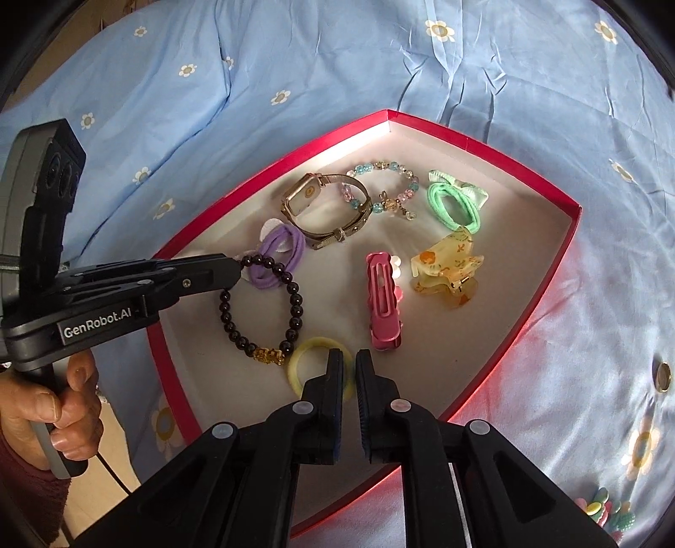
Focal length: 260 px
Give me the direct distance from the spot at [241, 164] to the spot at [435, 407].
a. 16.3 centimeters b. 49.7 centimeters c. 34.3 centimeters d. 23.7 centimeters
c
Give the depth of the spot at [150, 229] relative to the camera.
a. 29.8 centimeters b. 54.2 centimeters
a
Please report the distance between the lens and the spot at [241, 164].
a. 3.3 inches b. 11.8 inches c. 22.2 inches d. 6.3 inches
b
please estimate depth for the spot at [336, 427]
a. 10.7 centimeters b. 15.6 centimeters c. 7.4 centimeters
c
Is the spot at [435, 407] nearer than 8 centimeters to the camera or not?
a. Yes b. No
b
